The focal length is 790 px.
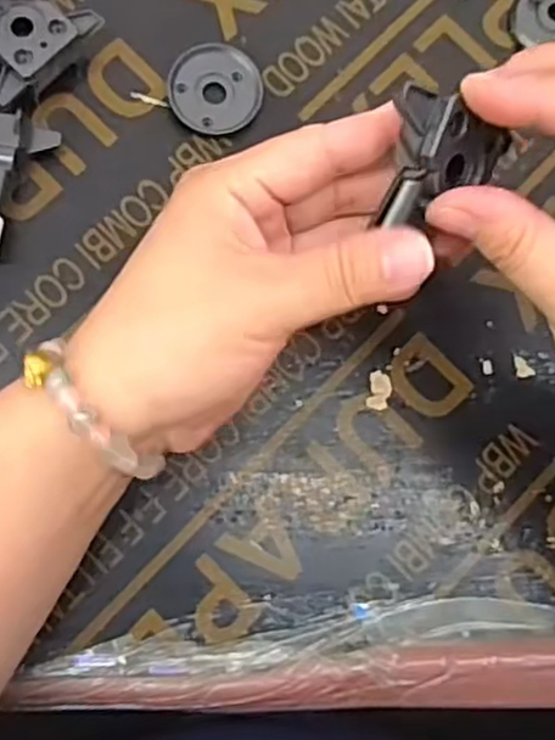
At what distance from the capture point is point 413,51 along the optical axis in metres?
0.40

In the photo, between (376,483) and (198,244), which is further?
(376,483)

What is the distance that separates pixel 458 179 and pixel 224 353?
98mm

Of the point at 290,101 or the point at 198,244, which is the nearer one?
the point at 198,244

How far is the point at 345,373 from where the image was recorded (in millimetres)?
366

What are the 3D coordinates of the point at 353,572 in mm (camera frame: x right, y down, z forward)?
(32, 91, 352)

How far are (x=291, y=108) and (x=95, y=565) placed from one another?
0.757ft

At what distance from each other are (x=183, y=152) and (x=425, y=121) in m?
0.15

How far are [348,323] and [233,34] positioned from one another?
150 mm

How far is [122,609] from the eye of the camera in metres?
0.33

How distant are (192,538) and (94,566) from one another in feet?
0.15

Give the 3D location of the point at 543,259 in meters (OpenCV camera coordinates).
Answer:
(0.081, -0.034, 0.259)

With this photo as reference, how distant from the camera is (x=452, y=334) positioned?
1.236 feet

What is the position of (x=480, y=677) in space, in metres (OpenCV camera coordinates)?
(0.085, 0.132, 0.341)

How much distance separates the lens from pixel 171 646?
33.1 cm

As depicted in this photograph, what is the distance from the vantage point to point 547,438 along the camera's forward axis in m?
0.38

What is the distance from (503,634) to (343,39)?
287 millimetres

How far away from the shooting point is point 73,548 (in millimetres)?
278

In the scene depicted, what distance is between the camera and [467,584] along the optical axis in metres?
0.36

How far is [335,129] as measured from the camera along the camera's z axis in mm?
269
